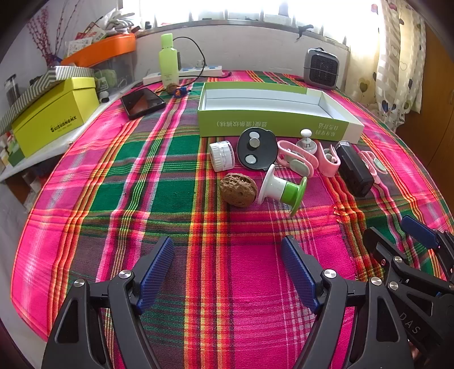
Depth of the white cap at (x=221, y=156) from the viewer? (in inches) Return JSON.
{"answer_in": 5.9}
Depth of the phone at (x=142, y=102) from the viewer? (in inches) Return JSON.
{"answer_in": 11.4}
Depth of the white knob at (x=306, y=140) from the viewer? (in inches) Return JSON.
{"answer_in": 7.0}
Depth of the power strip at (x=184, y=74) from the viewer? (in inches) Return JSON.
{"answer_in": 16.9}
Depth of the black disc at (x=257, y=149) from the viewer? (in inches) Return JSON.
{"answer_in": 6.6}
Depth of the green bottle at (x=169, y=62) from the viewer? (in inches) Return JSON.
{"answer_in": 12.9}
